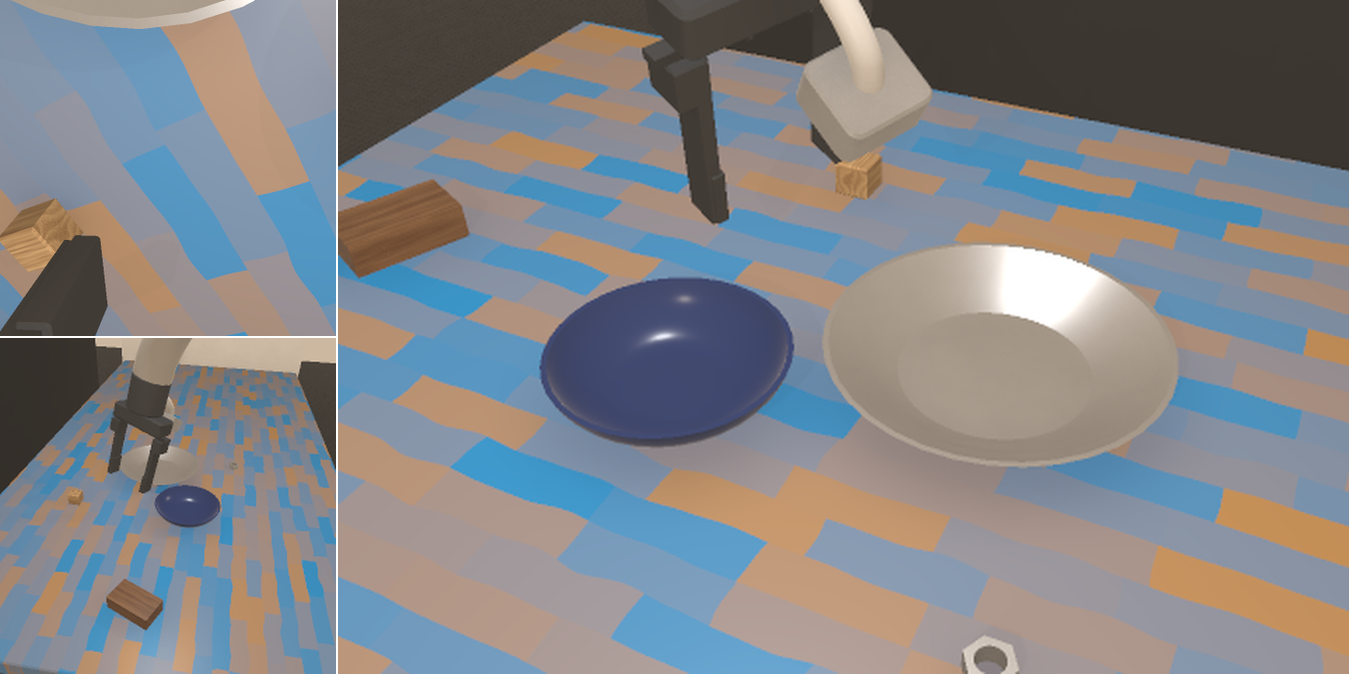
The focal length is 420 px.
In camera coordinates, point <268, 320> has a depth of 22 cm.
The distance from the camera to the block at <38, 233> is 19 cm.
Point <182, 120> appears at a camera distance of 17 cm.
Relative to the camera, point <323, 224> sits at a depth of 18 cm.
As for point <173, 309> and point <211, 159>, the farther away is point <173, 309>.
